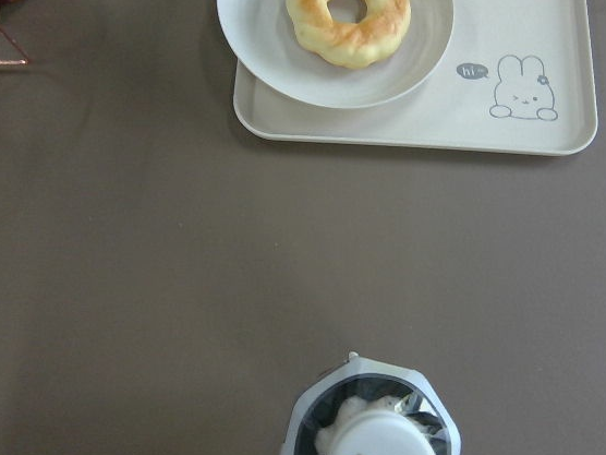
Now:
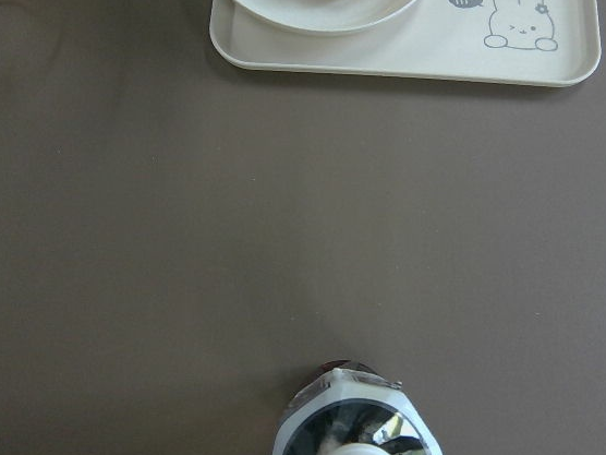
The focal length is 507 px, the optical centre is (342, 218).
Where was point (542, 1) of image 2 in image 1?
[543, 73]
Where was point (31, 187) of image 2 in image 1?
[64, 255]
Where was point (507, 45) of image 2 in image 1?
[511, 115]
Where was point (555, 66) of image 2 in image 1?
[555, 135]
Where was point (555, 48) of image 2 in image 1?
[555, 118]
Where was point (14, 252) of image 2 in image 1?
[50, 319]
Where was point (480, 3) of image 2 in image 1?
[485, 75]
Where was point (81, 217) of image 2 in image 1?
[113, 284]
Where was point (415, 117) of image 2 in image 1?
[427, 185]
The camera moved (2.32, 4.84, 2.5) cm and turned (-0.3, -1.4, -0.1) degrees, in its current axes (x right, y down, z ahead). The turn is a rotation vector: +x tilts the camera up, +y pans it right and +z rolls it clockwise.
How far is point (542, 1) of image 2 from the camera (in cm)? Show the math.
In image 1: (543, 73)
Lens distortion: small
Corrected for the turn = (543, 73) rotated by (0.3, 1.4, 0.1) degrees = (558, 69)
Shift in y = 69 − 1 = 68 px
Pixels from centre = 69 − 218 = -149 px
Depth = (focal length × move down − pixels from centre × move ahead) ÷ shift = (507 × 4.84 − (-149) × 2.5) ÷ 68 = (2453.88 − (-372.5)) ÷ 68 = 2826.38 ÷ 68 = 41.6 cm
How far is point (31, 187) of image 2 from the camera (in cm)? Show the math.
In image 1: (64, 255)
Lens distortion: small
Corrected for the turn = (64, 255) rotated by (0.3, 1.4, 0.1) degrees = (80, 251)
Shift in y = 251 − 187 = 64 px
Pixels from centre = 251 − 218 = 33 px
Depth = (focal length × move down − pixels from centre × move ahead) ÷ shift = (507 × 4.84 − 33 × 2.5) ÷ 64 = (2453.88 − 82.5) ÷ 64 = 2371.38 ÷ 64 = 37.1 cm
